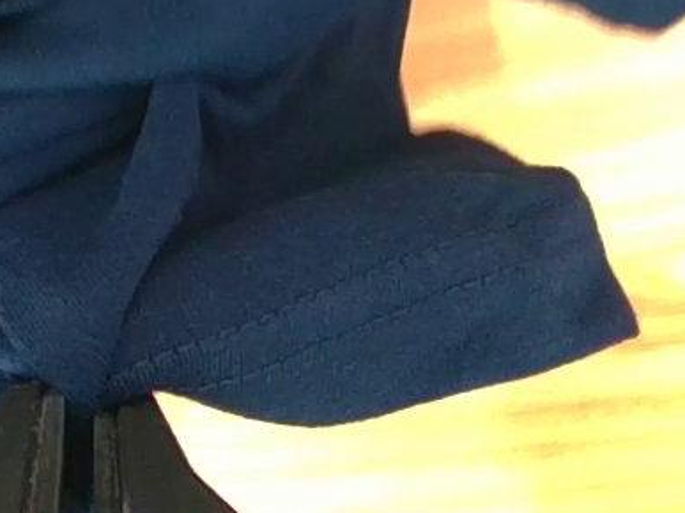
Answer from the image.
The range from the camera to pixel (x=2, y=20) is 19.7 centimetres.
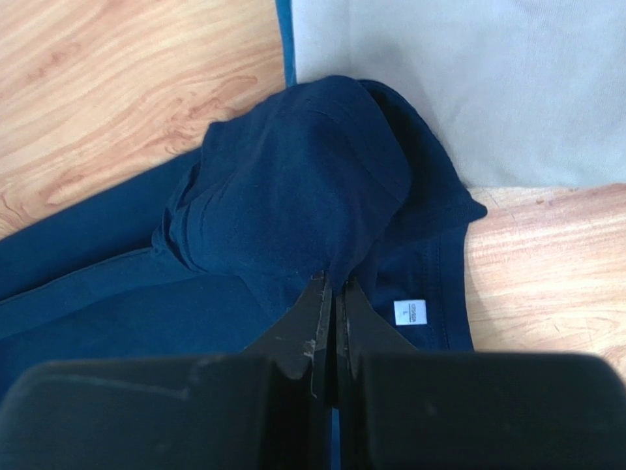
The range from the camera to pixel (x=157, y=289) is 33.6 centimetres.
